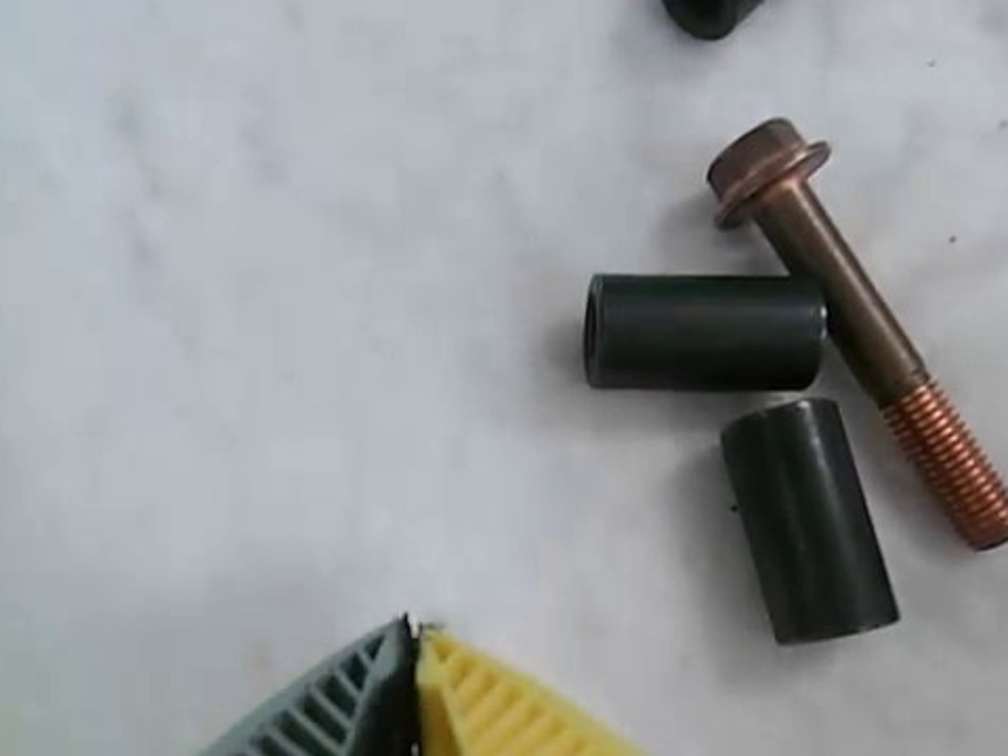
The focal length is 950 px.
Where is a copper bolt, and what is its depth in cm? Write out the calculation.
Pixel: (759, 175)
Endpoints: (747, 135), (955, 529)
Size in pixels = √((955 − 747)² + (529 − 135)²) = 446 px
Actual size ≈ 7.0 cm
Distance = focal length × actual size ÷ size in pixels = 950 × 7.0 ÷ 446 = 14.9 cm
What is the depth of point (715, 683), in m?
0.145
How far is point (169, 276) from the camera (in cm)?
15.7
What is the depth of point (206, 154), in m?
0.161
